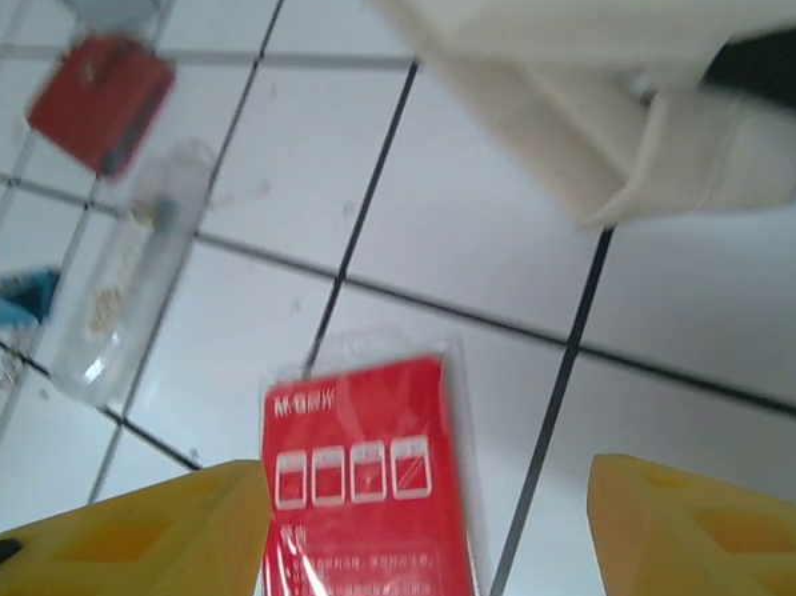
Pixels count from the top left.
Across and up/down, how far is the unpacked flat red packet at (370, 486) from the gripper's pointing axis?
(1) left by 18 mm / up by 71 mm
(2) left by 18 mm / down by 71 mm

2

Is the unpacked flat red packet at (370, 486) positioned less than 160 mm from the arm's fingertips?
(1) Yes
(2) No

1

